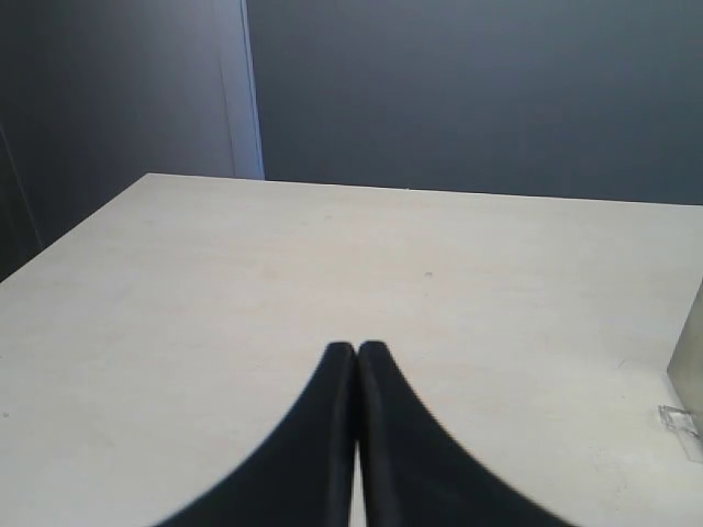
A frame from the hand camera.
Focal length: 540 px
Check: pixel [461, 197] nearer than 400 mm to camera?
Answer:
No.
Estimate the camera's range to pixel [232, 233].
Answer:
Approximately 62.7 cm.
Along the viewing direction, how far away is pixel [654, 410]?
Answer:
Approximately 38.2 cm.
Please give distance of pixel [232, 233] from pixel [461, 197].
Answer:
Approximately 29.5 cm.
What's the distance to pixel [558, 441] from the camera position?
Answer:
Approximately 35.7 cm.
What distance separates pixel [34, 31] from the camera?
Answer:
Approximately 106.5 cm.
